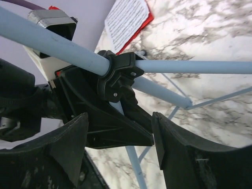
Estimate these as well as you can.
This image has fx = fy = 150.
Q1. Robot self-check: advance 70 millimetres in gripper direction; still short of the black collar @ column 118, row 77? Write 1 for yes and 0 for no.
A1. 0

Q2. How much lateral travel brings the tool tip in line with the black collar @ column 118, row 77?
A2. 3 millimetres left

